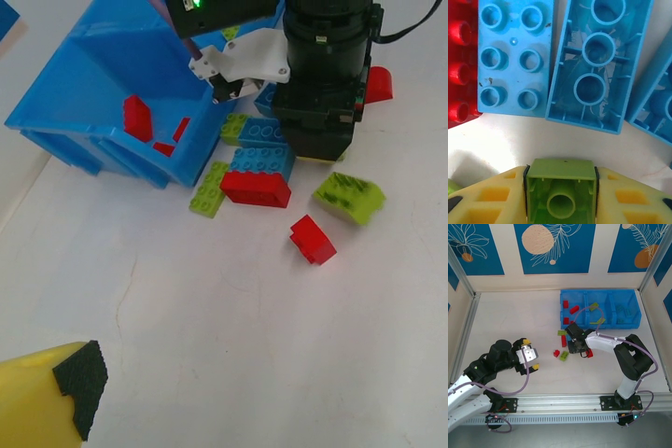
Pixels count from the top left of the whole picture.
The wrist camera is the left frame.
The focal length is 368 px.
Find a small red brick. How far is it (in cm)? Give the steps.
Pixel: (313, 240)
Edges: (295, 222), (326, 261)
Apparent size = √((326 − 295)² + (261 − 222)²) = 50 px
True size ≈ 4.3 cm
Distance = focal length × true size ÷ apparent size = 368 × 4.3 ÷ 50 = 31.6 cm
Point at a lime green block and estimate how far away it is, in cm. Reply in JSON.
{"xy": [349, 197], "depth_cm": 30.0}
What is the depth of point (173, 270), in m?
0.38
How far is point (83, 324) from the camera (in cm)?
40.0
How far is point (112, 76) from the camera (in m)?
0.52
